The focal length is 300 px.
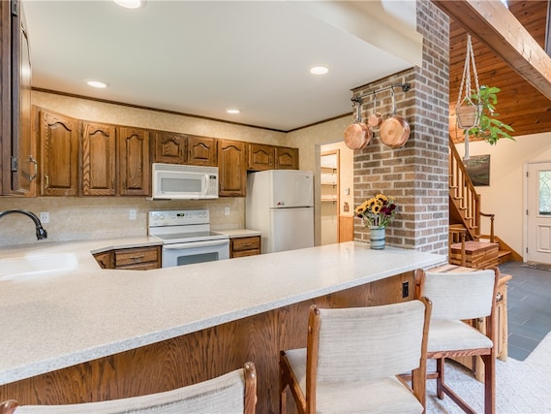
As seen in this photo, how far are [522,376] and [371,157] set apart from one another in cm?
204

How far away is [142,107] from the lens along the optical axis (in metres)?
3.54

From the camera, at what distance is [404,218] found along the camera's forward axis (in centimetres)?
240

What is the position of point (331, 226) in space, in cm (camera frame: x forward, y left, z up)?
(582, -109, -37)

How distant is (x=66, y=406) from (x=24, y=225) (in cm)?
305

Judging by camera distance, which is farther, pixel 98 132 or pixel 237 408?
pixel 98 132

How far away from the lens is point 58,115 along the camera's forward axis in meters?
2.81

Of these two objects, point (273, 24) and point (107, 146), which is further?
point (107, 146)

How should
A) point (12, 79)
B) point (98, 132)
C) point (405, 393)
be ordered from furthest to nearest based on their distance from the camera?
point (98, 132) > point (405, 393) > point (12, 79)

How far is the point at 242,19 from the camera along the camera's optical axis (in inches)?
69.8

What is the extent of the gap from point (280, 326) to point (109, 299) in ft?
2.54

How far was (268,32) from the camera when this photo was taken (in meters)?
1.89

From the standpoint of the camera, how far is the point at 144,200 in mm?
3644

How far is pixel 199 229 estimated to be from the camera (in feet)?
12.9

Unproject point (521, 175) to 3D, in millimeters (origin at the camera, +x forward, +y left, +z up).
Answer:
(5786, -4855, 631)

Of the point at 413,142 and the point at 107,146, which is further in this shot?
the point at 107,146

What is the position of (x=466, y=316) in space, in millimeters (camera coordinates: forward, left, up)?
(1502, -971, -556)

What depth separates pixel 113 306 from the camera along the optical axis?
1179 mm

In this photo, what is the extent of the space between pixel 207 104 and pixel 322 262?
2369 millimetres

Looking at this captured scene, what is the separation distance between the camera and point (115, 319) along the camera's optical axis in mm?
1061

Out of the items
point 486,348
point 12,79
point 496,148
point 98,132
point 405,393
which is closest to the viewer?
point 12,79

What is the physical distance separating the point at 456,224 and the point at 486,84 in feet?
9.72

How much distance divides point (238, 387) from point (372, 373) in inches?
20.3
